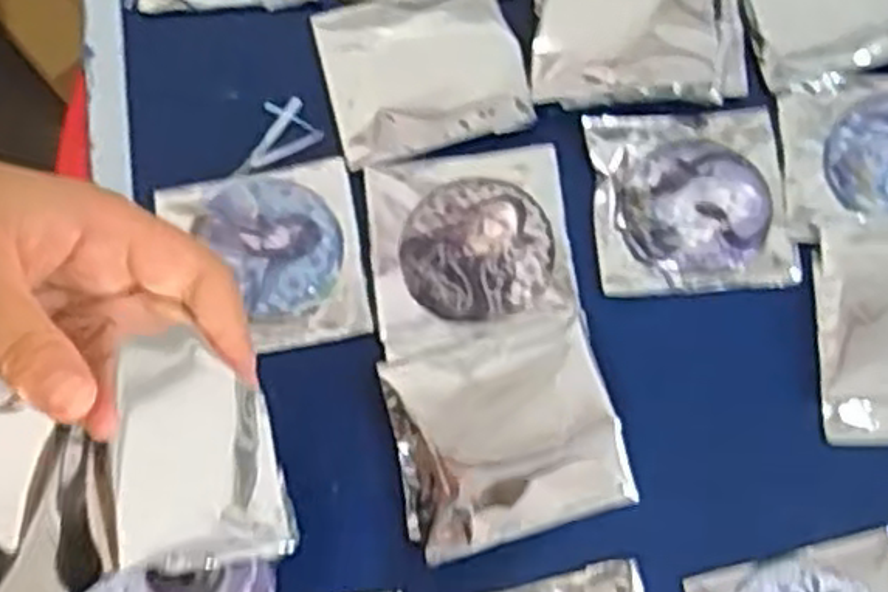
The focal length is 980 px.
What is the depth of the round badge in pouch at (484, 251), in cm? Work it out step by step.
Edge pixels: (371, 265), (567, 236)
Actual size ≈ 9.5 cm
Size in the image = sqrt((567 - 371)^2 + (265 - 236)^2) = 198 px
Distance from the camera = focal length * actual size / size in the image = 980 * 9.5 / 198 = 47.0 cm
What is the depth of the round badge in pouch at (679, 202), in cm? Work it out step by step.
Edge pixels: (592, 202), (785, 202)
Actual size ≈ 9.5 cm
Size in the image = 785 - 592 = 193 px
Distance from the camera = focal length * actual size / size in the image = 980 * 9.5 / 193 = 48.2 cm
